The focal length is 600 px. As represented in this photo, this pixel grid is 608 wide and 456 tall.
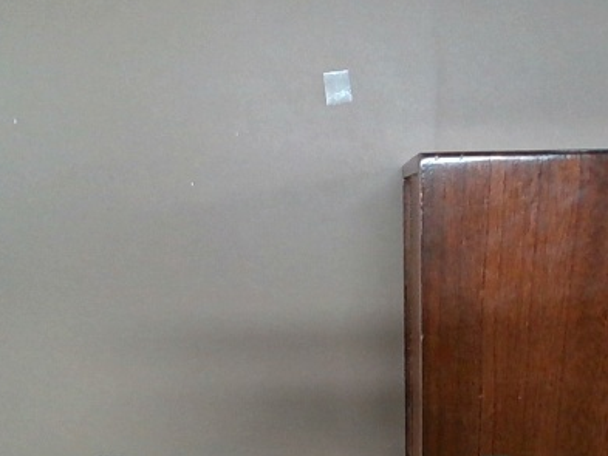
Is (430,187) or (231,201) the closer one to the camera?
(430,187)

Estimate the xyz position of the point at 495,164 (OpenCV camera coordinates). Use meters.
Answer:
(0.114, -0.038, 0.352)

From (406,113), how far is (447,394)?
0.942 feet

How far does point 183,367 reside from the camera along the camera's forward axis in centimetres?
59.5

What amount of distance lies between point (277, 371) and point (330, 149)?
222 millimetres

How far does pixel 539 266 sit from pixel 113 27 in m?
0.446

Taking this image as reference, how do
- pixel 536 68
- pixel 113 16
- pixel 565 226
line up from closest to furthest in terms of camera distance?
pixel 565 226, pixel 536 68, pixel 113 16

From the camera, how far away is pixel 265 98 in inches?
22.48

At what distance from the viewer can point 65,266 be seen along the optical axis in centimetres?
60.1

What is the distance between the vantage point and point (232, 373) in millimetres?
590

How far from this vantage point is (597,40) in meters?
0.538

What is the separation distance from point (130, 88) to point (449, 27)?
0.995ft

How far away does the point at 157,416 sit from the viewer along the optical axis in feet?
1.970

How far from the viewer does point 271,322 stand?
58.3 cm

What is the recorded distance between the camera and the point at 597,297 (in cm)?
35.1

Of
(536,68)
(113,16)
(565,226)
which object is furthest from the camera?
(113,16)

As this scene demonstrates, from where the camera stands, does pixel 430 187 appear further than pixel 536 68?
No

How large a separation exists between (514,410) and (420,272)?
4.12 inches

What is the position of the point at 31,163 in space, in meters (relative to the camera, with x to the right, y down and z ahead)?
(-0.262, -0.062, 0.597)

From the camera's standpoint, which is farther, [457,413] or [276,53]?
[276,53]

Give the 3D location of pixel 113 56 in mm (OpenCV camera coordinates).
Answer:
(-178, -161, 582)

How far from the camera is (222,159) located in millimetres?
579

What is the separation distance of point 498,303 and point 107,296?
1.294ft
